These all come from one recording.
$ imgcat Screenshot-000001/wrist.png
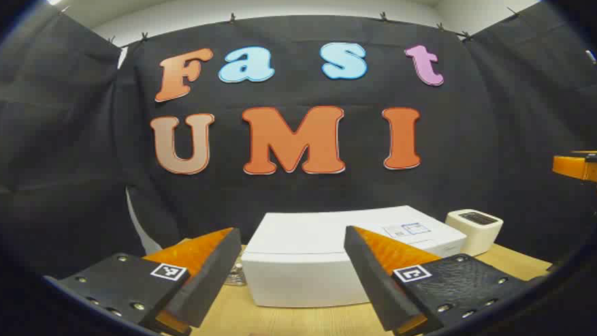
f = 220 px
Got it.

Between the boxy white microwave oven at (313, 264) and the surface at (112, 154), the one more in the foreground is the boxy white microwave oven at (313, 264).
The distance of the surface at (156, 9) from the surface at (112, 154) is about 50.8 in.
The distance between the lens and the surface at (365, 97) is 33.0 in.
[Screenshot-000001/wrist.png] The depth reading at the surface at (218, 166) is 33.3 in.
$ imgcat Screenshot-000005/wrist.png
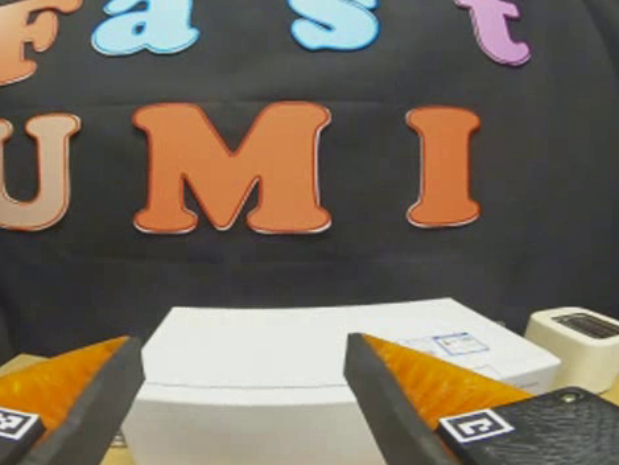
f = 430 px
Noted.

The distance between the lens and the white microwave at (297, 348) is 20.6 in.
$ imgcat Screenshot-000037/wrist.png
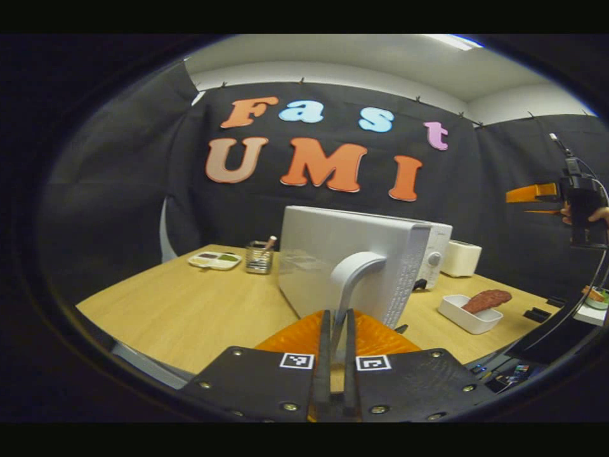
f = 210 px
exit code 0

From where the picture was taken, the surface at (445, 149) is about 38.4 in away.
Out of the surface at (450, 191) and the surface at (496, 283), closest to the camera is the surface at (496, 283).
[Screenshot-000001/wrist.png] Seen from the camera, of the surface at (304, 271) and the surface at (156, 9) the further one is the surface at (156, 9).
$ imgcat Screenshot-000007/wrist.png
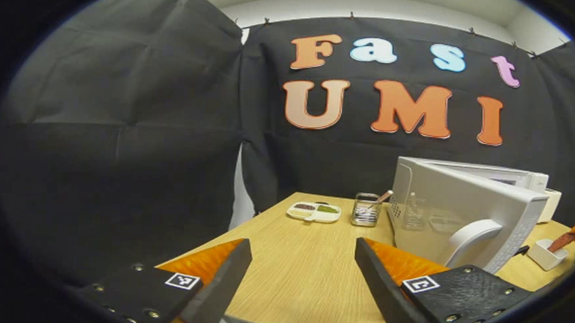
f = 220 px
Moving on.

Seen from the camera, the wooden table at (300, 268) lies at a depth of 14.0 in.
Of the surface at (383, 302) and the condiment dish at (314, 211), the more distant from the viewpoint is the condiment dish at (314, 211).
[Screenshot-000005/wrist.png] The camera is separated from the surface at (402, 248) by 34.8 in.
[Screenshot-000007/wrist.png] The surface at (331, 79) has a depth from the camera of 38.8 in.
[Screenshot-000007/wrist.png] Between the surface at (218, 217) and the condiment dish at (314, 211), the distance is 25.1 in.
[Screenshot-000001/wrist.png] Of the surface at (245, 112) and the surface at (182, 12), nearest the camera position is the surface at (245, 112).
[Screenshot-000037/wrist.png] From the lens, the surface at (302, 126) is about 37.9 in away.
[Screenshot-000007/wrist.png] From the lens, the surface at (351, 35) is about 37.4 in away.
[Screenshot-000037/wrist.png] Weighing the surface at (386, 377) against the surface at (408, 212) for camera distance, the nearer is the surface at (386, 377).
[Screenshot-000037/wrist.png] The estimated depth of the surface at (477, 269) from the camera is 29.7 in.
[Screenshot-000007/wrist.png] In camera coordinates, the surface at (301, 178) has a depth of 42.1 in.
